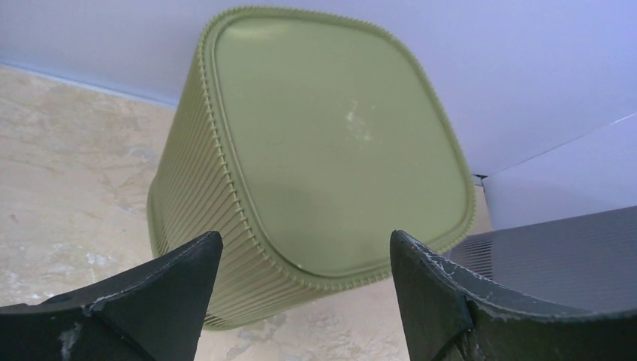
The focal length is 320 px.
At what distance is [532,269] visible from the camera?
475 mm

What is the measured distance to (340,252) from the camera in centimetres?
18.4

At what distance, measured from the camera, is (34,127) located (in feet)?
1.288

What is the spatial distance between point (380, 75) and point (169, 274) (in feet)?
0.727

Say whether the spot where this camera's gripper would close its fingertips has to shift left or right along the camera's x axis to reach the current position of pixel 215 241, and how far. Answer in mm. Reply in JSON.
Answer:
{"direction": "left", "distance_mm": 39}

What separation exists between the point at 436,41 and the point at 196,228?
1.192 feet

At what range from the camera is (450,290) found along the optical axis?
8.1 centimetres

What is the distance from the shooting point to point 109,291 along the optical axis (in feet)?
0.254

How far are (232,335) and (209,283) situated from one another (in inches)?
12.87

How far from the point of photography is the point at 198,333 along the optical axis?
12.0 centimetres

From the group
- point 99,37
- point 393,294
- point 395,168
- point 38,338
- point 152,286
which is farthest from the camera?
point 393,294

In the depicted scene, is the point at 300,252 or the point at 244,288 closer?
the point at 300,252

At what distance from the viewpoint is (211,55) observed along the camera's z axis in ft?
0.612

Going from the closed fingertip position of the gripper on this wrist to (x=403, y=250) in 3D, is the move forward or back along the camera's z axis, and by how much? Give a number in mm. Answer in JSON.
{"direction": "back", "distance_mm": 23}

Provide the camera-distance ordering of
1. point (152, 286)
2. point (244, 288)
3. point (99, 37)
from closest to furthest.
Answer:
point (152, 286) < point (244, 288) < point (99, 37)

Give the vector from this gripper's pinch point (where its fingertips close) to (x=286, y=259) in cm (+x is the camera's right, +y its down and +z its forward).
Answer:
(-1.2, 1.5, 1.9)

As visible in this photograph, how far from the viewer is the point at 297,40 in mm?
229

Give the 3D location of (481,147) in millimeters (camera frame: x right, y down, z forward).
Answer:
(328, -76, 664)

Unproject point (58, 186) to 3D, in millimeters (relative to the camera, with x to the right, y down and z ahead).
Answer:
(-316, 3, 383)

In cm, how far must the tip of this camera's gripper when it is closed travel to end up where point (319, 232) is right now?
3.5

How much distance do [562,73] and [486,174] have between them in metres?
0.362

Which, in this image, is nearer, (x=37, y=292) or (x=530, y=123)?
(x=37, y=292)

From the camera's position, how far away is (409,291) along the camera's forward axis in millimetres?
116

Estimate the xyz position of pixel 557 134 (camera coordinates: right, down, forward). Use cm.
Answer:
(46.1, -9.7, 62.8)

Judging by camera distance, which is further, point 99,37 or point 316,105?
point 99,37

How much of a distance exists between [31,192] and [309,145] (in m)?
0.369

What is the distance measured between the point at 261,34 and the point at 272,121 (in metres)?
0.067
